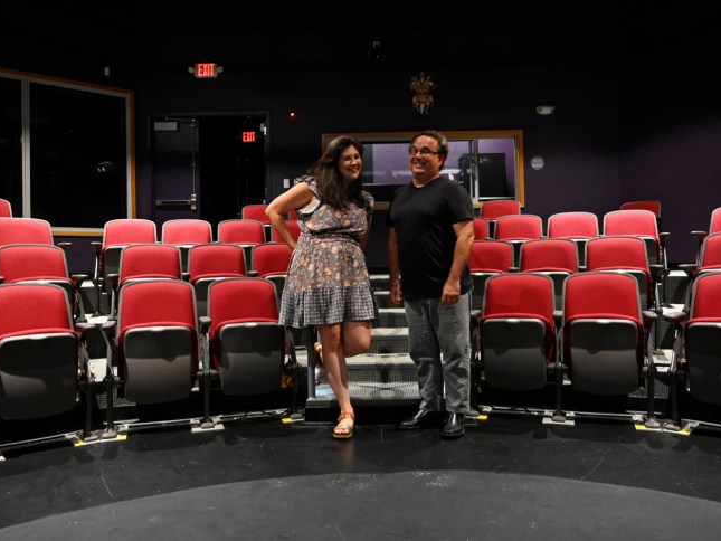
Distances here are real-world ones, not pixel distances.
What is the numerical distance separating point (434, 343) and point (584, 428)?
2.52 ft

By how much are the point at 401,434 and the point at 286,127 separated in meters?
4.46

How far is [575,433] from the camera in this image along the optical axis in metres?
2.43

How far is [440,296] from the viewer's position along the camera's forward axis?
2.34 meters

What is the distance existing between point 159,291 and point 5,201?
9.32 ft

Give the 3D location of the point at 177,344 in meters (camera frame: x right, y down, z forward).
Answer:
(-0.81, 0.33, 2.55)

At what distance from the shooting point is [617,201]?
607cm

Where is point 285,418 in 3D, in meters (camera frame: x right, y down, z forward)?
(-0.35, 0.70, 2.71)

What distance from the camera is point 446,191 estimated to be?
7.49 ft

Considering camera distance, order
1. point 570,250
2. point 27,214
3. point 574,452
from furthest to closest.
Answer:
point 27,214 > point 570,250 > point 574,452

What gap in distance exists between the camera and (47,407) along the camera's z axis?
7.63 feet

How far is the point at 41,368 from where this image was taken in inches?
91.1

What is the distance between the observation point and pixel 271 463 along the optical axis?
2158 millimetres

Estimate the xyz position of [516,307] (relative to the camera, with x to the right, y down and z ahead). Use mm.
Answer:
(760, 182, 2768)

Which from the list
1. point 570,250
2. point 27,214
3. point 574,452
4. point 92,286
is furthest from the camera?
point 27,214

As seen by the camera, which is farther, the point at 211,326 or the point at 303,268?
the point at 211,326

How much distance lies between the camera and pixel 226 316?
280 centimetres

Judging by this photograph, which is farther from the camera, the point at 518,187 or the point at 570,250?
the point at 518,187

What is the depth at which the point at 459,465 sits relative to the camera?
2071 millimetres

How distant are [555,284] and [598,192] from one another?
3.32 metres

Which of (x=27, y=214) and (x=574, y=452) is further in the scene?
(x=27, y=214)

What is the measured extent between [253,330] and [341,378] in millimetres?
505

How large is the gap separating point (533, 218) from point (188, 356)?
9.84ft
